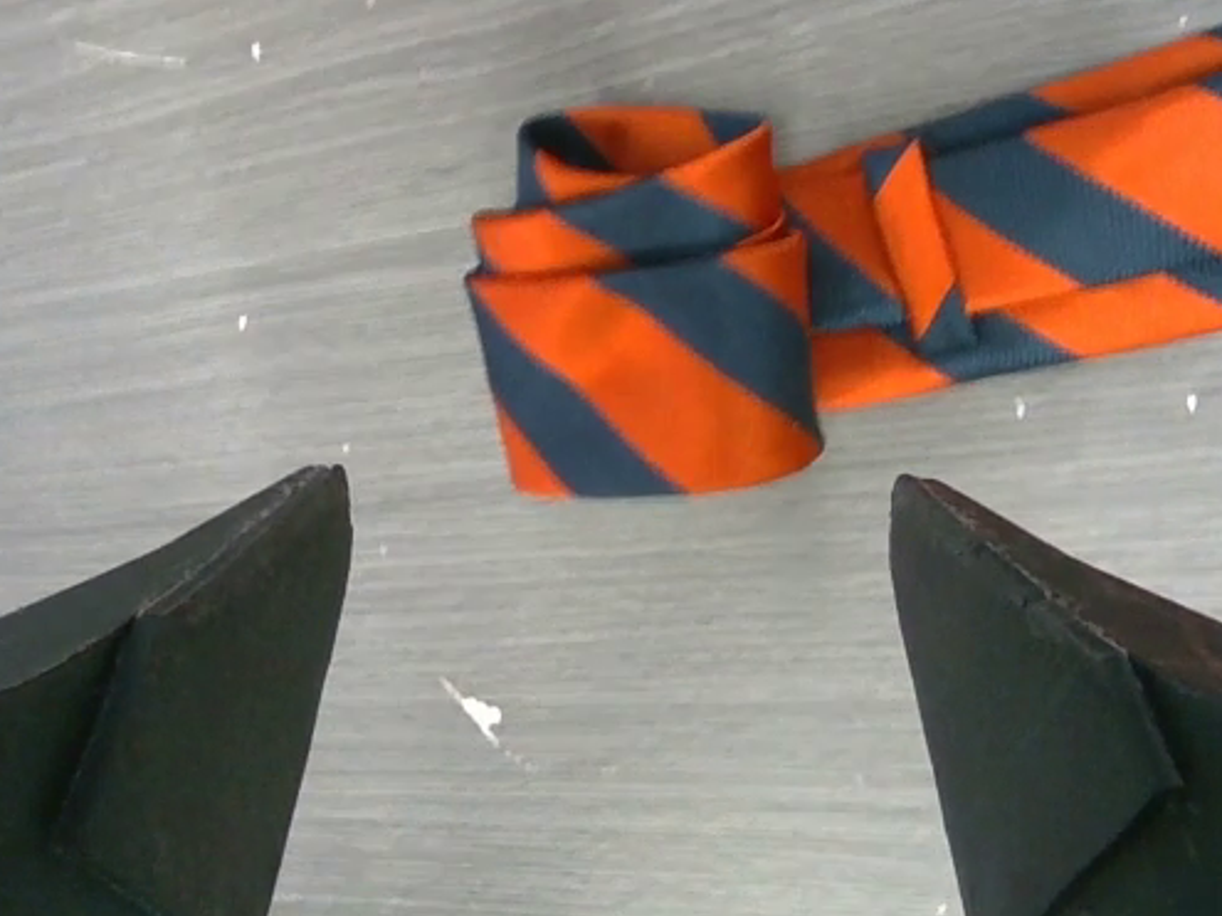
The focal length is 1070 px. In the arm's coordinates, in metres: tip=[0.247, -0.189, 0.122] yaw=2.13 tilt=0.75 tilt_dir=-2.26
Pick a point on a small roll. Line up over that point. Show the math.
Small roll: at (650, 351)
Spot straight below the gripper: (712, 410)
Gap right in the image ~ -0.012 m
Gap up in the image ~ 0.011 m
Image right, in the arm's axes = (cos(yaw), sin(yaw)) = (cos(2.13), sin(2.13)) = (-0.531, 0.848)
Image up, in the arm's axes = (-sin(yaw), cos(yaw)) = (-0.848, -0.531)
Move = gap right * image right + gap up * image up = -0.012 * (-0.531, 0.848) + 0.011 * (-0.848, -0.531) = (-0.003, -0.016) m
Target = tip + move = (0.247, -0.189) + (-0.003, -0.016) = (0.244, -0.205) m
Length of the move = sqrt((-0.003)**2 + (-0.016)**2) = 0.016 m
Lined up to begin with (within 0.02 m)? 0.016 < 0.02, so yes
